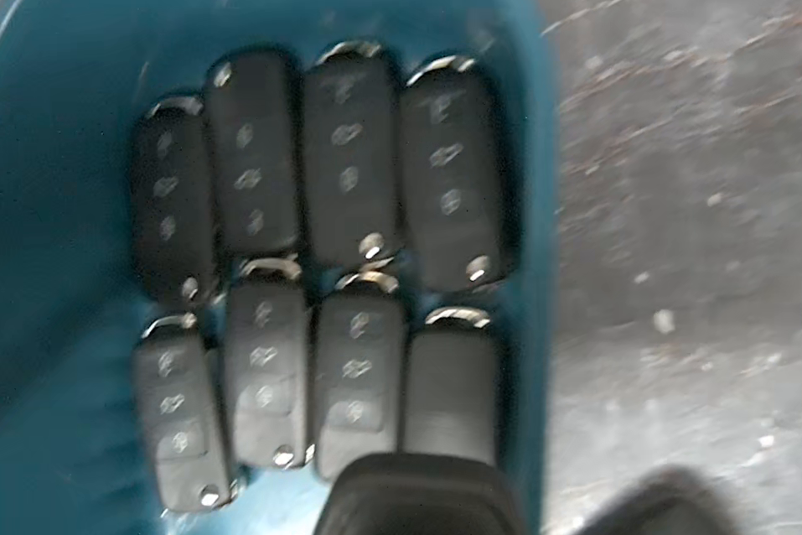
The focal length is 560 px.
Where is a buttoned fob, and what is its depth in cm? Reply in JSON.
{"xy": [360, 331], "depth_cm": 18.9}
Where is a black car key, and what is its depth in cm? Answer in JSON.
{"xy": [248, 83], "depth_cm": 19.1}
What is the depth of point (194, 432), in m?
0.207
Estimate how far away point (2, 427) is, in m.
0.175
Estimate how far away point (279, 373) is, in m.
0.195
